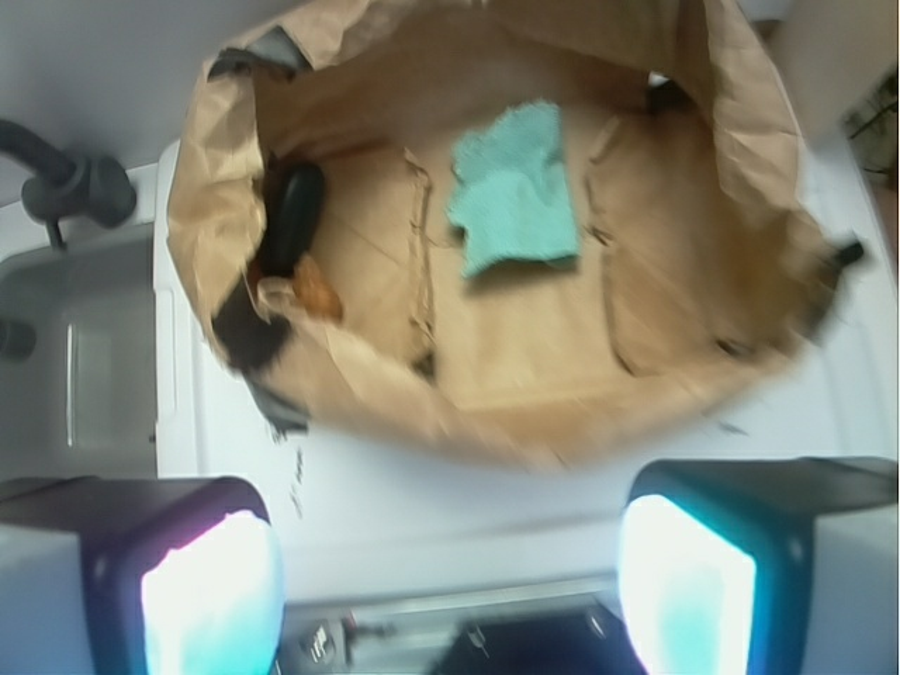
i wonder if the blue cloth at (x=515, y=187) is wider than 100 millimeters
Nope
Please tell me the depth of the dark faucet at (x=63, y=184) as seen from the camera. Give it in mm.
269 millimeters, roughly.
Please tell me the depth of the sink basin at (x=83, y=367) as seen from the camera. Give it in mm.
Its depth is about 296 millimeters.
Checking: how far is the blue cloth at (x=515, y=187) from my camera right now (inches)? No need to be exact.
About 10 inches.
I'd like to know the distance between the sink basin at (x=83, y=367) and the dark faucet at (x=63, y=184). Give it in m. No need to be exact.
Approximately 0.12 meters.
